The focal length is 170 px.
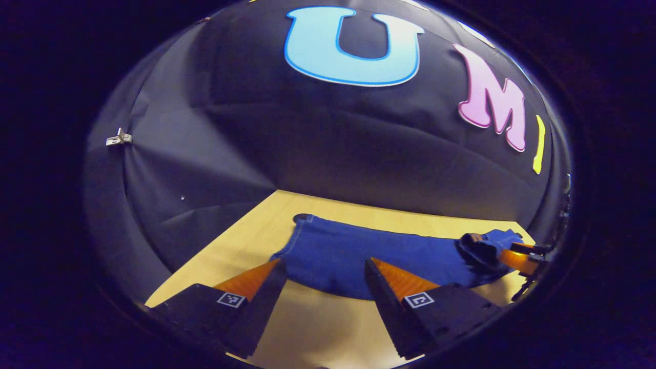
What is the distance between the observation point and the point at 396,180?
1.289ft

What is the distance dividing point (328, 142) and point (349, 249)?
263 millimetres

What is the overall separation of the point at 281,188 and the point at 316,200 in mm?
116

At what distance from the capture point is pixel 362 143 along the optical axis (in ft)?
1.138

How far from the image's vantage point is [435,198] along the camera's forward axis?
402mm

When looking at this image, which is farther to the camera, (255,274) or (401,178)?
(401,178)

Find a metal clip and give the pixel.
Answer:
(118, 138)

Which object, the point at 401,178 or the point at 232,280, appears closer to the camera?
the point at 232,280

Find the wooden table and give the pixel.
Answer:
(313, 327)

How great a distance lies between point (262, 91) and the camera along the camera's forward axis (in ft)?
0.939

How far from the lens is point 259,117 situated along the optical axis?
33.1 centimetres

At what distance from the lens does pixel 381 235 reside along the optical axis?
13.32 inches

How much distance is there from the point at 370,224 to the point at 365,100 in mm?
318

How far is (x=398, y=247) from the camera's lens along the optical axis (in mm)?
306

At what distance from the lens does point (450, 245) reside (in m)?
0.307

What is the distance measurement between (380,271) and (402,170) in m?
0.316

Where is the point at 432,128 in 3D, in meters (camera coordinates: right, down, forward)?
(0.230, -0.146, 0.285)

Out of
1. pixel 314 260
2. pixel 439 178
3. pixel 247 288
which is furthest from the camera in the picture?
pixel 439 178

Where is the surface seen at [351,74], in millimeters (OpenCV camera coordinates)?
(47, -246, 242)
